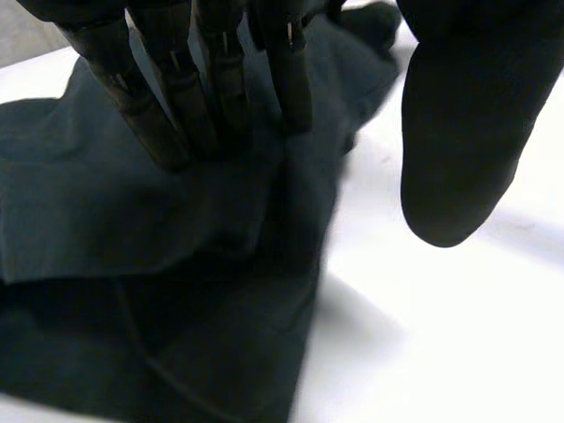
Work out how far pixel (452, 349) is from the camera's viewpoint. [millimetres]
~216 mm
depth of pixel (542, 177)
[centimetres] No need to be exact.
~30 cm
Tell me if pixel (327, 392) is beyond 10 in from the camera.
no
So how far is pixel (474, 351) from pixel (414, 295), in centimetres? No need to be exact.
~5 cm
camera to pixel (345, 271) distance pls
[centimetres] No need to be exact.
~26 cm
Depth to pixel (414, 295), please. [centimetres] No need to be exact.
~24 cm
